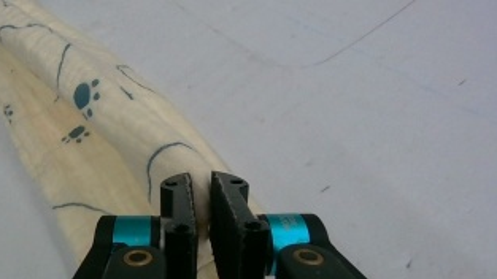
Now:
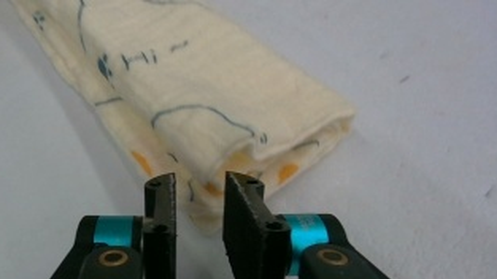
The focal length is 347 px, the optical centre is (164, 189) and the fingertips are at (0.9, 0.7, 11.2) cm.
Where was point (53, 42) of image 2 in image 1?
[19, 135]
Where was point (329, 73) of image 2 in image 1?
[262, 179]
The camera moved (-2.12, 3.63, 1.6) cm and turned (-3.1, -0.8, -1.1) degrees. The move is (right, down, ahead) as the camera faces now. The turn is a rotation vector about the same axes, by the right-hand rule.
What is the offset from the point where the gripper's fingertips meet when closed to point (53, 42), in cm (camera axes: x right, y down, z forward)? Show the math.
Same point in image 1: (19, 135)
Lens distortion: small
Corrected for the turn = (19, 135) rotated by (3.1, 0.8, 1.1) degrees = (24, 113)
Disparity in y = 113 - 42 = 71 px
Pixels from centre = 113 - 189 = -76 px
Depth = (focal length * move down - pixels from centre * move ahead) / disparity = (347 * 3.63 - (-76) * 1.6) / 71 = (1259.61 - (-121.6)) / 71 = 1381.21 / 71 = 19.5 cm
Right of the camera ≈ -6.3 cm
Down from the camera ≈ -8.4 cm
From the fingertips = (right, down, depth) - fingertips = (-6.3, -8.4, 19.5) - (0.9, 0.7, 11.2) = (-7.2, -9.1, 8.3) cm
Would the fingertips close on that exact spot? no
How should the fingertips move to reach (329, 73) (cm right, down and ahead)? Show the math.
Same point in image 1: (262, 179)
Lens distortion: small
Corrected for the turn = (262, 179) rotated by (3.1, 0.8, 1.1) degrees = (268, 162)
Disparity in y = 162 - 73 = 89 px
Pixels from centre = 162 - 189 = -27 px
Depth = (focal length * move down - pixels from centre * move ahead) / disparity = (347 * 3.63 - (-27) * 1.6) / 89 = (1259.61 - (-43.2)) / 89 = 1302.81 / 89 = 14.6 cm
Right of the camera = (x - centre x) * depth / focal length = (329 - 164) * 14.6 / 347 = 6.9 cm
Down from the camera = (y - centre y) * depth / focal length = (73 - 189) * 14.6 / 347 = -4.9 cm
From the fingertips = (right, down, depth) - fingertips = (6.9, -4.9, 14.6) - (0.9, 0.7, 11.2) = (6.0, -5.6, 3.4) cm
Would the fingertips close on that exact spot? no
